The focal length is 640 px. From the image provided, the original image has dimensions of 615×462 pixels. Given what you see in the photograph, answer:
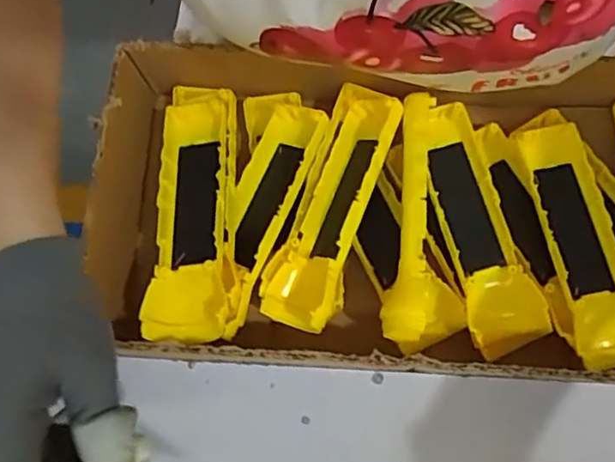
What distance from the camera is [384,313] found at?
1.316 ft

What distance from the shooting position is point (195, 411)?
0.398 metres

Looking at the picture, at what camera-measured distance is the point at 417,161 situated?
16.23 inches

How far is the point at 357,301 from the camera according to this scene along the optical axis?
1.448 feet

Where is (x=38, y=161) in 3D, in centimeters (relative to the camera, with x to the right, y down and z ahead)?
(-14.2, -3.6, 33.9)

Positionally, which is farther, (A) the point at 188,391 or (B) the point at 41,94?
(A) the point at 188,391

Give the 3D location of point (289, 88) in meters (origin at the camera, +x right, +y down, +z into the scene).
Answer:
(-0.013, -0.104, 0.464)

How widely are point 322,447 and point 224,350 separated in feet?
0.287

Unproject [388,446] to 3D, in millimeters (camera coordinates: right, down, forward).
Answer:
(50, 132, 393)

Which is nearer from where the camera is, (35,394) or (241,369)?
(35,394)

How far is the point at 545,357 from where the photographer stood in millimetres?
422

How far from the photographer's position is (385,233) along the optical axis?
18.00 inches

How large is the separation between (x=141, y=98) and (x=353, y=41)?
213 millimetres

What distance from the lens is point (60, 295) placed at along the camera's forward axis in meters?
0.312

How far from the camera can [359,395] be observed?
0.403 m

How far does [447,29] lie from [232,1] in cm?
10.4

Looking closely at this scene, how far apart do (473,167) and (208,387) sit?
229 millimetres

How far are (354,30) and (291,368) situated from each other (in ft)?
0.701

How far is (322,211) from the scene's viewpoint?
17.11 inches

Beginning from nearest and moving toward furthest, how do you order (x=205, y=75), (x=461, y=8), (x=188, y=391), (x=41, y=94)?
(x=461, y=8) < (x=41, y=94) < (x=188, y=391) < (x=205, y=75)

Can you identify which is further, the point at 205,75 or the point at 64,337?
the point at 205,75

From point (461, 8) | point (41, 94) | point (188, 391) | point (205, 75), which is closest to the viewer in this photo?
point (461, 8)

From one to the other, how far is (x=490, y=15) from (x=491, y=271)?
195mm
